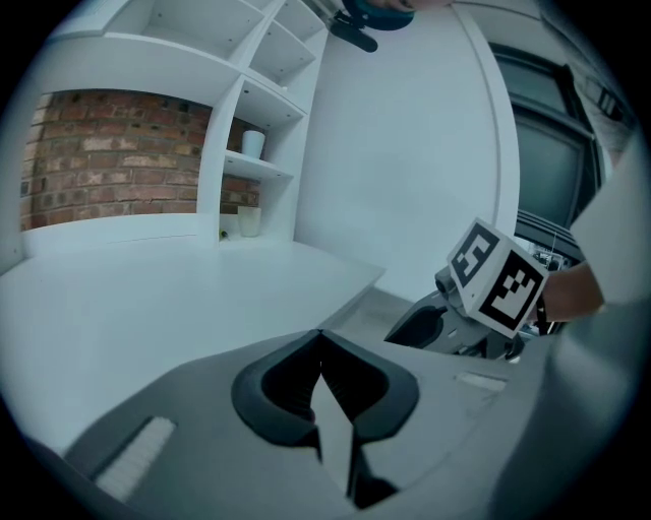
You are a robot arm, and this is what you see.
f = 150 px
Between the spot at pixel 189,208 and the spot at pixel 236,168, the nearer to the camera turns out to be the spot at pixel 236,168.
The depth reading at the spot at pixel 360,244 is 0.783 m.
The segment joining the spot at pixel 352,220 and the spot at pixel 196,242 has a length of 0.687 m.
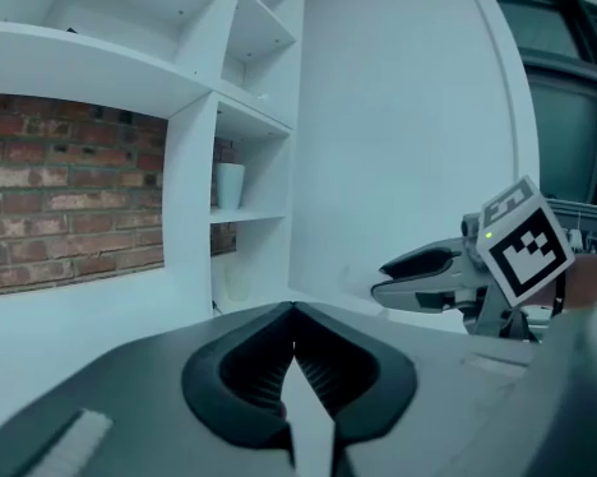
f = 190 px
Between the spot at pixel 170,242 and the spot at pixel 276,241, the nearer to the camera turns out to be the spot at pixel 170,242.
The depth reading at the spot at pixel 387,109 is 0.650 m.
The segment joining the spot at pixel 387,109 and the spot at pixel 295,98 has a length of 0.428 m.
